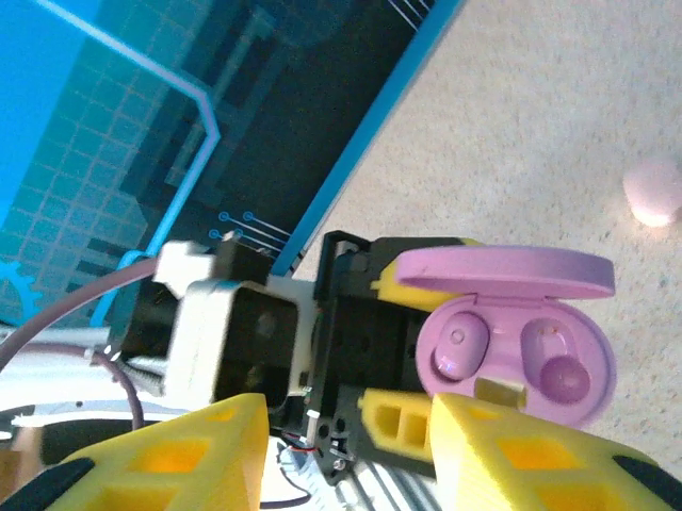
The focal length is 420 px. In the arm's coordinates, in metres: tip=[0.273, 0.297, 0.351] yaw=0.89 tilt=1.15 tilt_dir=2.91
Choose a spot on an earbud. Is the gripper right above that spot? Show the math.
Earbud: pixel (465, 335)
Where the gripper would land: (668, 464)
Offset right in the picture ≈ 0.005 m, ignoring height (the point only appears left of the landing spot because of the viewpoint)
Offset up in the picture ≈ 0.029 m
Picture right, in the arm's axes = (cos(yaw), sin(yaw)) = (cos(0.89), sin(0.89)) = (0.629, 0.777)
Picture up, in the arm's axes = (-sin(yaw), cos(yaw)) = (-0.777, 0.629)
Move = offset right * picture right + offset up * picture up = 0.005 * (0.629, 0.777) + 0.029 * (-0.777, 0.629) = (-0.019, 0.022) m
New position = tip + move = (0.273, 0.297) + (-0.019, 0.022) = (0.254, 0.319) m
Distance to move = sqrt((-0.019)^2 + 0.022^2) = 0.029 m
Lined up (within 0.02 m)? 0.029 >= 0.02, so no
